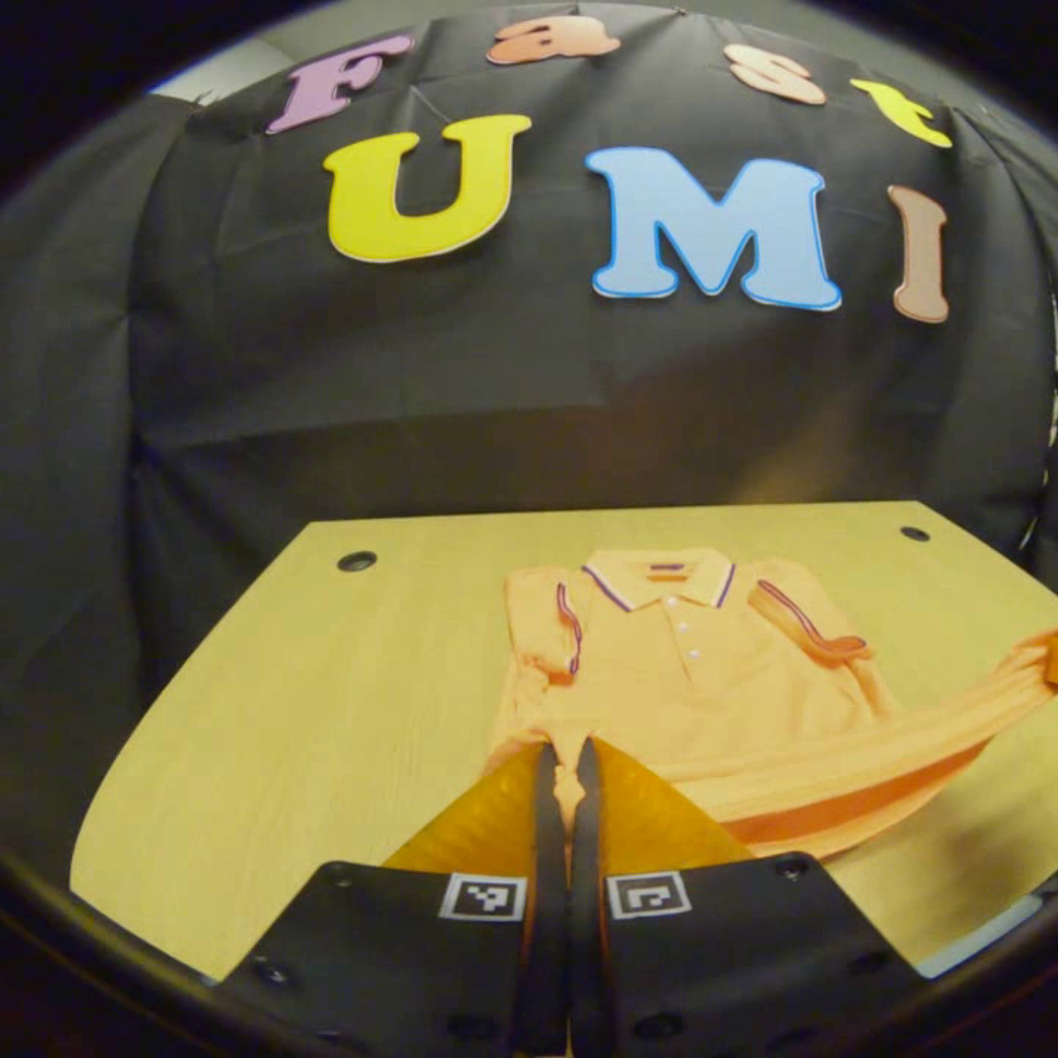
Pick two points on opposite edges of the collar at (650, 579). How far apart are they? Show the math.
Real size ≈ 16.2 cm
Opposite edges: (597, 580), (732, 578)
Size in pixels = sqrt((732 - 597)^2 + (580 - 578)^2) = 135 px
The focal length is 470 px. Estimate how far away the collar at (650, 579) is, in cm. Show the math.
Depth = focal length * real size / size in pixels = 470 * 16.2 / 135 = 56.4 cm
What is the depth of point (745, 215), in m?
0.52
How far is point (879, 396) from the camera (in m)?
0.66
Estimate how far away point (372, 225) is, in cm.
52.6
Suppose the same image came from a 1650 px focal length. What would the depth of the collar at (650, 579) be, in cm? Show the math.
Depth = focal length * real size / size in pixels = 1650 * 16.2 / 135 = 198.0 cm
